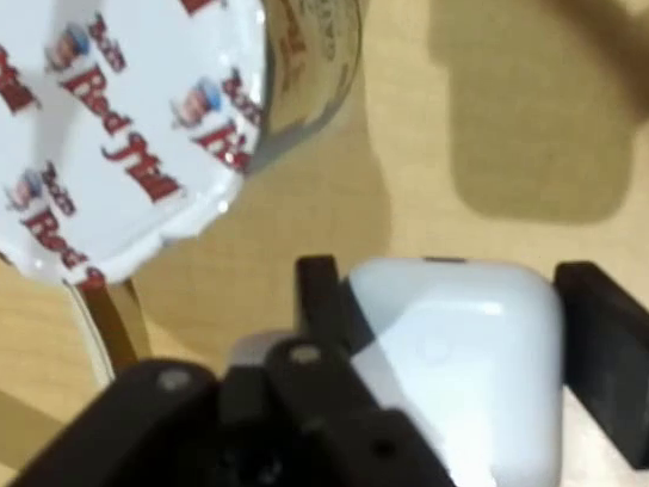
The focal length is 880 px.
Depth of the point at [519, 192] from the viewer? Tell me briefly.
That's 230 millimeters.
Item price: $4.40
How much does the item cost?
The item costs $4.40.
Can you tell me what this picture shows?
A black gripper is around a smooth white object on a light wood-like surface, near a container with a printed lid.
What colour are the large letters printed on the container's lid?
Dark red
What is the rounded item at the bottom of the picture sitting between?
It is between the black jaws of the gripper.
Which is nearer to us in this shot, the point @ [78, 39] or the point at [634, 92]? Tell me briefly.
Closer: the point @ [78, 39]
